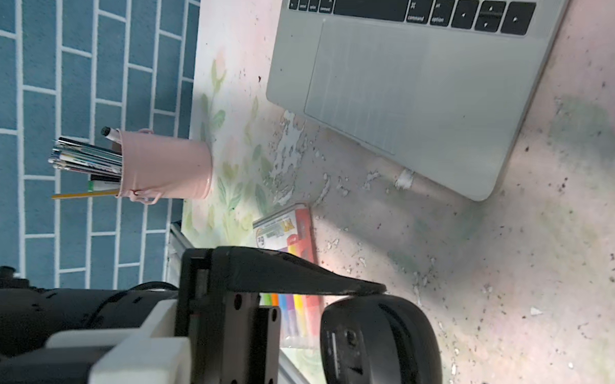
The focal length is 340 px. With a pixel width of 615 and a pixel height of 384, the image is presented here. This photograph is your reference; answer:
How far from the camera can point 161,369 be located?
9.8cm

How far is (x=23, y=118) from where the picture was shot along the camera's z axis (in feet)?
2.01

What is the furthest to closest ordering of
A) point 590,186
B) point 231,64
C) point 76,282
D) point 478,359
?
point 76,282 > point 231,64 > point 478,359 > point 590,186

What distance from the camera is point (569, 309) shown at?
6.49 inches

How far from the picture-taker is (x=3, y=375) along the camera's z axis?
0.338 ft

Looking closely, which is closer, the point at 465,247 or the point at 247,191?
the point at 465,247

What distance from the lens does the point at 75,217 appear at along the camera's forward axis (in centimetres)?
68.3

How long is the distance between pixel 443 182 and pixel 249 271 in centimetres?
14.2

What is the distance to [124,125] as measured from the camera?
672 mm

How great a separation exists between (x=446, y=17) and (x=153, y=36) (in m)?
0.56

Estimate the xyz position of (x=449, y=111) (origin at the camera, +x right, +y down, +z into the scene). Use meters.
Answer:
(0.098, -0.052, 0.226)

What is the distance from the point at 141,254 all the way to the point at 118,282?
6.4 centimetres

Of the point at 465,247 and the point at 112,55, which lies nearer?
the point at 465,247

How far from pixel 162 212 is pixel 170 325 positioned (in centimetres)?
62.0

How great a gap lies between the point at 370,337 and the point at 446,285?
117 mm

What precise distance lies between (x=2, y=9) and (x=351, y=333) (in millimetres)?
654

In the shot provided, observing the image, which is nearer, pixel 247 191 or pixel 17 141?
pixel 247 191

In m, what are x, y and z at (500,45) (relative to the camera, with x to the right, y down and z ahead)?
(0.120, -0.085, 0.199)

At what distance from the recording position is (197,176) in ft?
1.94

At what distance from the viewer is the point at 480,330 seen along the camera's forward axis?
20.8 cm

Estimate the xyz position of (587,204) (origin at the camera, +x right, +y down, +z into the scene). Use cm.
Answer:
(15.1, 0.6, 16.0)

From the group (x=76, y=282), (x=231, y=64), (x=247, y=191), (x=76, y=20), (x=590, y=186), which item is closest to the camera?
(x=590, y=186)

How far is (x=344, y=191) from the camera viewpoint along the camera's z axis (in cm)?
32.6
